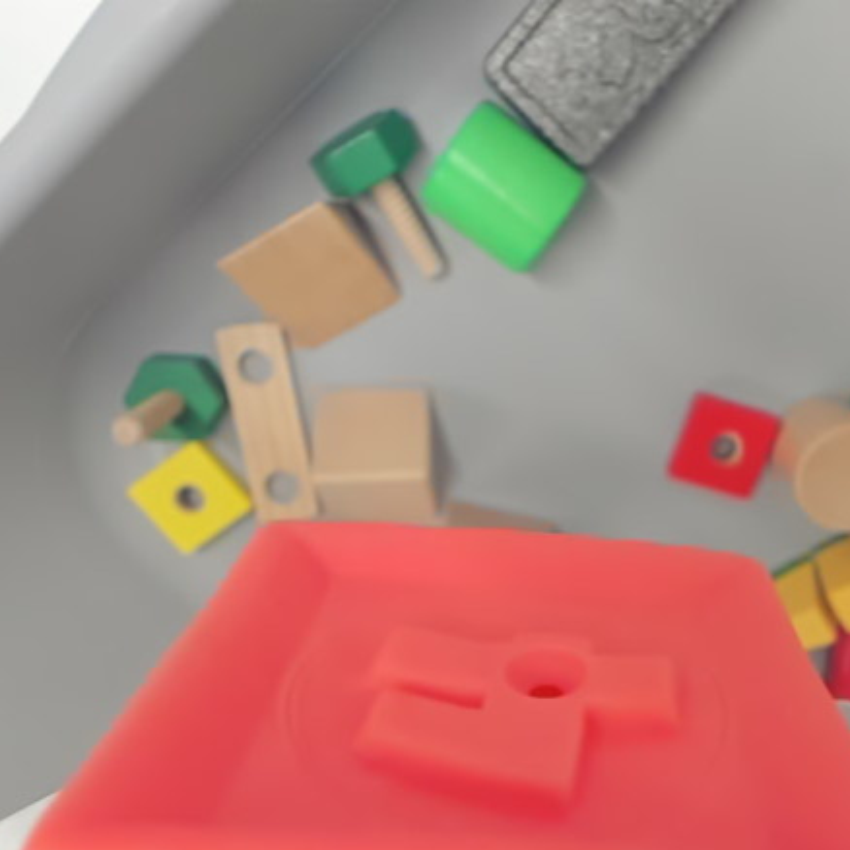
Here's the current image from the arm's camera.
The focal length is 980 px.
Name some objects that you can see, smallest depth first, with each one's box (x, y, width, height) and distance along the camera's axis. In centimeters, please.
green cylinder block: [423, 103, 163, 169], 33.5 cm
gray patterned block: [485, 0, 252, 165], 33.8 cm
green toy bolt: [311, 111, 133, 168], 34.1 cm
wooden cube block: [217, 204, 181, 143], 35.9 cm
wooden cube block: [312, 388, 127, 134], 38.1 cm
wooden strip with holes: [215, 322, 103, 200], 39.1 cm
yellow square block: [774, 561, 62, 89], 40.2 cm
red square block: [668, 392, 112, 105], 40.4 cm
yellow square block: [128, 442, 122, 111], 40.6 cm

